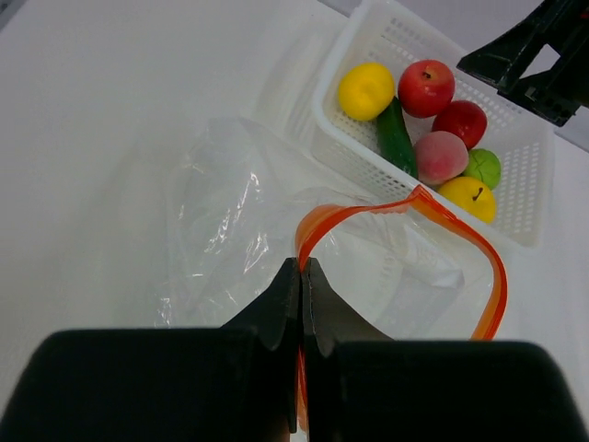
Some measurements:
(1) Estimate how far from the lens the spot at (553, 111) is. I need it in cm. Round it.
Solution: about 37 cm
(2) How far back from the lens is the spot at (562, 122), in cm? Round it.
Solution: about 39 cm
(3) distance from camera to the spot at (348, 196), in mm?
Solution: about 486 mm
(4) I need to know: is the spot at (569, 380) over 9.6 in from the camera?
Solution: yes
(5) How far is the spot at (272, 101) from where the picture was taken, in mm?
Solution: about 492 mm
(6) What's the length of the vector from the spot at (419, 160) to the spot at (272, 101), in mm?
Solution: about 216 mm
